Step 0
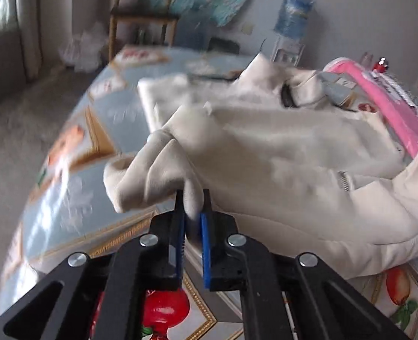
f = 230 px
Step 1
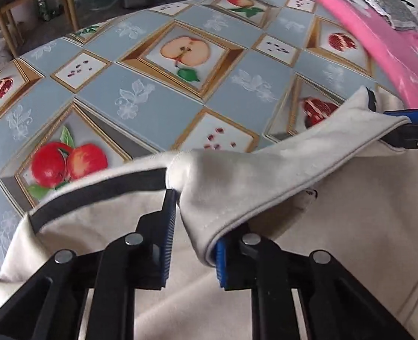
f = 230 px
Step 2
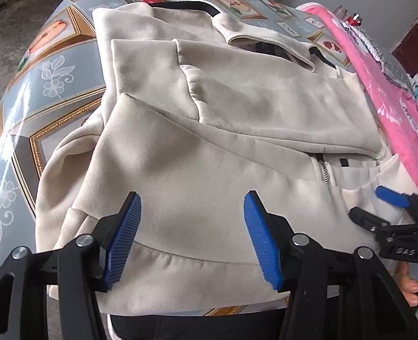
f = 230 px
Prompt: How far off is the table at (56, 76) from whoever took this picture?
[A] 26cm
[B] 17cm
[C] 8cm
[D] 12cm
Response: B

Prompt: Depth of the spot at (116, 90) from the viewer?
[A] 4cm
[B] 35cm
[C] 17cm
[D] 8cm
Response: C

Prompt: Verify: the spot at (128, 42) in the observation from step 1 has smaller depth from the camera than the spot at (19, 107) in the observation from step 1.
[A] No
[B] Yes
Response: A

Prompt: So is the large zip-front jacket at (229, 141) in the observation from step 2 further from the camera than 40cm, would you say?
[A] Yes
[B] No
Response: B

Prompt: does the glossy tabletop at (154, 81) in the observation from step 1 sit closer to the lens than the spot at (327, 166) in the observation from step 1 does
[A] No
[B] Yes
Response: A

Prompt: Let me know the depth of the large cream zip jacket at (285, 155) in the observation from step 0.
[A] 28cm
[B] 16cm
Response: A

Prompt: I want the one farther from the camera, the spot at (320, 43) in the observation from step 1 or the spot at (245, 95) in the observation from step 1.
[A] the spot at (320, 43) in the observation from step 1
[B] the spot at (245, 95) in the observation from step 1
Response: A

